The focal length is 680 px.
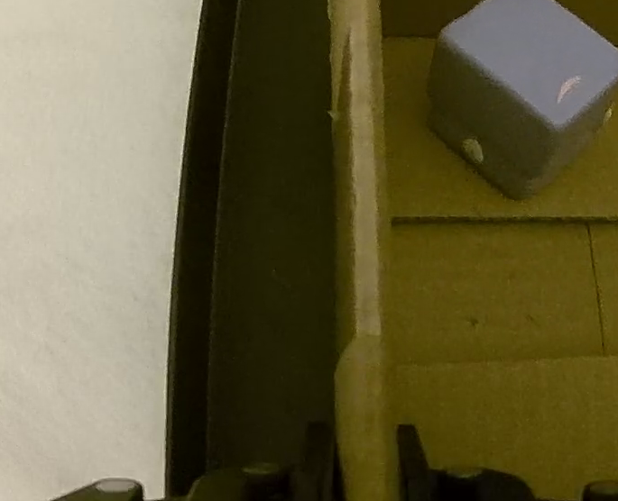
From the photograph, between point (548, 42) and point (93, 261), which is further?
point (93, 261)

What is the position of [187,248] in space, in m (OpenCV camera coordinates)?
(-0.035, -0.001, 0.190)

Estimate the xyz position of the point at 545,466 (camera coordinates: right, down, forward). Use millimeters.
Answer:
(66, 61, 174)

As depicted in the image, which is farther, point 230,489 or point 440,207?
point 440,207

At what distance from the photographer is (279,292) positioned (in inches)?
7.95

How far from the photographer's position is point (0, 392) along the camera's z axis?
20.1 centimetres

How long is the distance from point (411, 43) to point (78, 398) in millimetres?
159

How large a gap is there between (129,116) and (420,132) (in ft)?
0.33

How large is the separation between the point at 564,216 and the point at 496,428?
68 millimetres

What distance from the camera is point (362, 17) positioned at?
120 mm

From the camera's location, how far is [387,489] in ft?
0.31

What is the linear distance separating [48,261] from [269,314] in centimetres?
7.8

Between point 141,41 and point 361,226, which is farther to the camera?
point 141,41

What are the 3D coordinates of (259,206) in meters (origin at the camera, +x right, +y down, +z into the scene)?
(-0.016, -0.014, 0.210)

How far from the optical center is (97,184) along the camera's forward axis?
219 mm

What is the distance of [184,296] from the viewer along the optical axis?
0.613 feet

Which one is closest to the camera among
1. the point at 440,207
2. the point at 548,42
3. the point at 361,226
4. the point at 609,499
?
the point at 609,499

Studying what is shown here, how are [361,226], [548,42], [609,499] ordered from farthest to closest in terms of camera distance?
1. [548,42]
2. [361,226]
3. [609,499]

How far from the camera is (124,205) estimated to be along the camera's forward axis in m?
0.22

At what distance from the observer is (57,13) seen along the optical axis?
238 mm

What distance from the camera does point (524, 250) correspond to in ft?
0.64

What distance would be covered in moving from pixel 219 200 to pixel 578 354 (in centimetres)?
12.0

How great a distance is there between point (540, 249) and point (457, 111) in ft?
0.16
